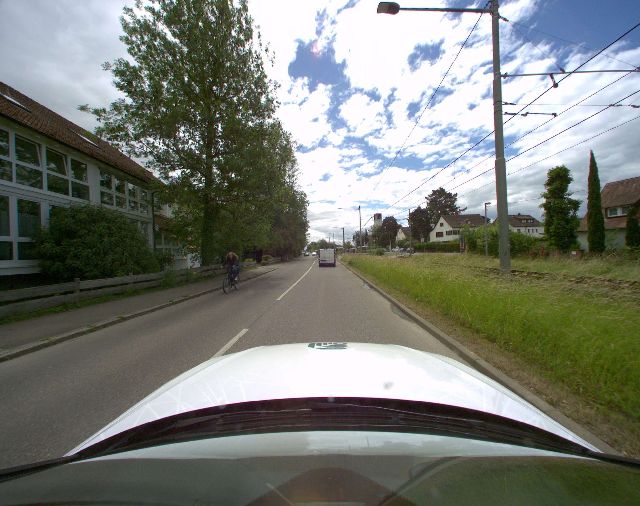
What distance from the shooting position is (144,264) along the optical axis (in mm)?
11039

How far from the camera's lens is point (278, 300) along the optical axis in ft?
25.1

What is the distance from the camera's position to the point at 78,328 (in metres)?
5.27

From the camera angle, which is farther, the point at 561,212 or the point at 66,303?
the point at 561,212

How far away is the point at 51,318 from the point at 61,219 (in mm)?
5180

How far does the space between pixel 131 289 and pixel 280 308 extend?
6.82 metres

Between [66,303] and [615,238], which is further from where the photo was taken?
[615,238]

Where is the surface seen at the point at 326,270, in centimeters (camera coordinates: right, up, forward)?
(16, -158, 2006)

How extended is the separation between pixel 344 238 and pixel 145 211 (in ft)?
204

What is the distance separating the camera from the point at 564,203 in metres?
22.4

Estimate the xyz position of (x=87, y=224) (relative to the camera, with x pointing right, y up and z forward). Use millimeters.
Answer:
(-9564, 1061, 9668)

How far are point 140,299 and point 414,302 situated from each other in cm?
922

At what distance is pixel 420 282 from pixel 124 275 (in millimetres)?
10865

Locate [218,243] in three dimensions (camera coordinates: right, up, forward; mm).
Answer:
(-8521, 616, 19321)

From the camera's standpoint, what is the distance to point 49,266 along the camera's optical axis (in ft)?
29.2

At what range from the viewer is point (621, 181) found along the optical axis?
27.3 meters

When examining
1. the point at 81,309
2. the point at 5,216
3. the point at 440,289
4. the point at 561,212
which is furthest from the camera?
the point at 561,212

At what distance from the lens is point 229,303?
7.72 meters

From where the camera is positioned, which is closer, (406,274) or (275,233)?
(406,274)

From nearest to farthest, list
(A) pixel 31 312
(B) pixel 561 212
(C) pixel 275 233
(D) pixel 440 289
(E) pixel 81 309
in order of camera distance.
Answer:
(D) pixel 440 289 → (A) pixel 31 312 → (E) pixel 81 309 → (B) pixel 561 212 → (C) pixel 275 233

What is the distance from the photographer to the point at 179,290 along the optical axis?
1044 cm

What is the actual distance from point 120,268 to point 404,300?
10921 mm

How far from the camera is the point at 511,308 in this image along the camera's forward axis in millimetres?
3913
